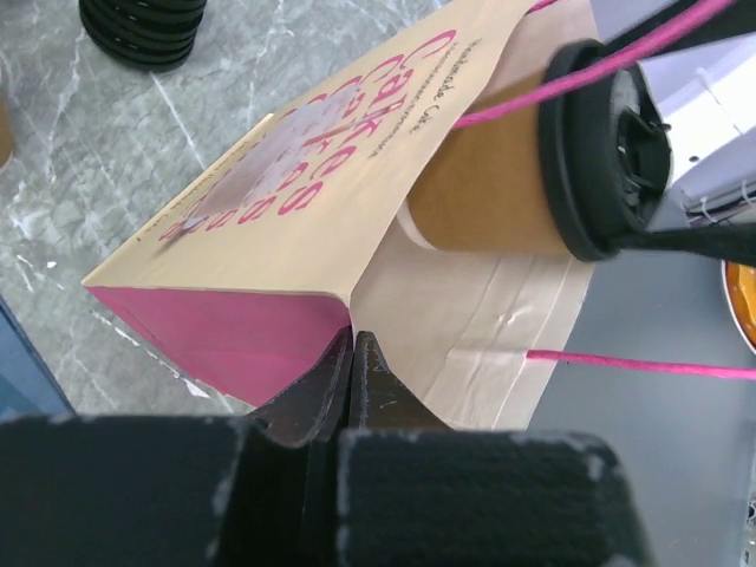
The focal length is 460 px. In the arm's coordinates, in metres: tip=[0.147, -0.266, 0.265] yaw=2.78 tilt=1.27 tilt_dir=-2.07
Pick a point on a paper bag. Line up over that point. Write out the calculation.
Paper bag: pixel (242, 292)
Going straight down, the gripper lands at: (236, 409)
Offset right in the picture ≈ -0.036 m
Offset up in the picture ≈ 0.015 m
Picture right, in the arm's axes = (cos(yaw), sin(yaw)) = (cos(2.78), sin(2.78)) = (-0.935, 0.354)
Picture up, in the arm's axes = (-sin(yaw), cos(yaw)) = (-0.354, -0.935)
Move = offset right × picture right + offset up × picture up = -0.036 × (-0.935, 0.354) + 0.015 × (-0.354, -0.935) = (0.028, -0.027) m
Goal = tip + move = (0.147, -0.266) + (0.028, -0.027) = (0.175, -0.293) m
Distance to move = √(0.028² + (-0.027)²) = 0.039 m
Lined up before the move (within 0.02 m)? 0.039 ≥ 0.02, so no
